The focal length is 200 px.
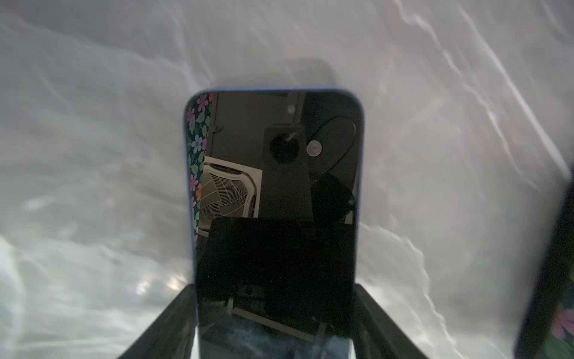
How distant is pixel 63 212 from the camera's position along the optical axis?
85 millimetres

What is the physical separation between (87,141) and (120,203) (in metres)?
0.027

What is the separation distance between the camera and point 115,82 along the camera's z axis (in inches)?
3.16

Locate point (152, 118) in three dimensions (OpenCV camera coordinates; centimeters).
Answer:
(-5.2, -2.5, 8.4)

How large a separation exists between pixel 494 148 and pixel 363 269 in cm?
9.3

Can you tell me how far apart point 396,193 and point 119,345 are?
156 mm

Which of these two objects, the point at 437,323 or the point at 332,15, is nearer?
the point at 332,15

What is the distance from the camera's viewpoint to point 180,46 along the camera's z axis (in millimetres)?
81

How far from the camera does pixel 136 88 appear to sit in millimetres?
82

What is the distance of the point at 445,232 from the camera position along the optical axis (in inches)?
4.37

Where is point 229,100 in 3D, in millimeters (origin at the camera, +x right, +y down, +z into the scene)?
(-19, -32, 84)

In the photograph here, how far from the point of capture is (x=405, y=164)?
0.102m

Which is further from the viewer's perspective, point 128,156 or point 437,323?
point 437,323

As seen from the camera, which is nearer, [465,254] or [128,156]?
[128,156]

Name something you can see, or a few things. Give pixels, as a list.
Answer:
- phone (275, 156)

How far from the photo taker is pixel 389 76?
0.094 meters

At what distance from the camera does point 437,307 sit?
119 millimetres

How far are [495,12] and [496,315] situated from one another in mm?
160
